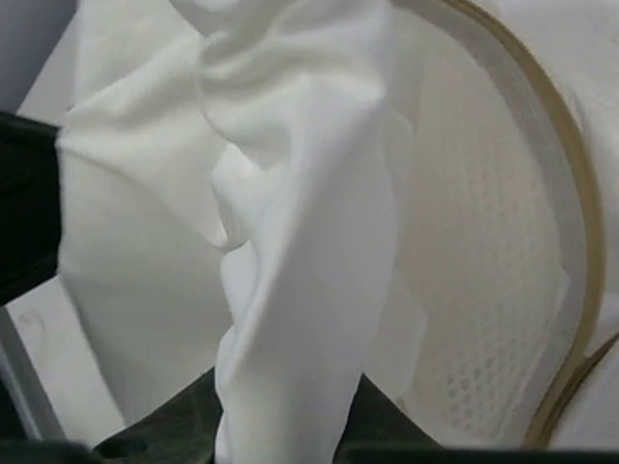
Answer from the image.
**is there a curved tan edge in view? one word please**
yes

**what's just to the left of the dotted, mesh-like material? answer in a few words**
a bunched-up white cloth

**Which lies at a shorter distance from the camera: point (x=35, y=379) or point (x=297, y=167)? Answer in a sentence.**
When point (x=35, y=379) and point (x=297, y=167) are compared by distance to the camera, the closer is point (x=297, y=167).

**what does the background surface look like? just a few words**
pale and whitish

